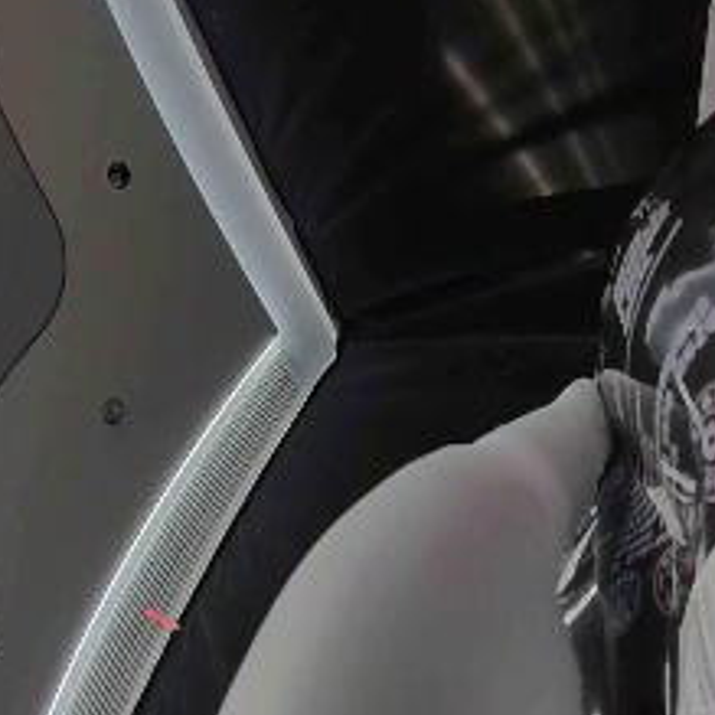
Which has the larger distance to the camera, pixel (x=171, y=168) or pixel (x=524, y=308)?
pixel (x=171, y=168)

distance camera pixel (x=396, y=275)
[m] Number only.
1.73

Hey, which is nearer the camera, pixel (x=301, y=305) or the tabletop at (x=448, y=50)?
tabletop at (x=448, y=50)

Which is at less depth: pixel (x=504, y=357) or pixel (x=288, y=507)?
pixel (x=504, y=357)

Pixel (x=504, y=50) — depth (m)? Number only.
1.15

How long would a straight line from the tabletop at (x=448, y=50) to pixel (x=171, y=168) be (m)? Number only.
0.96

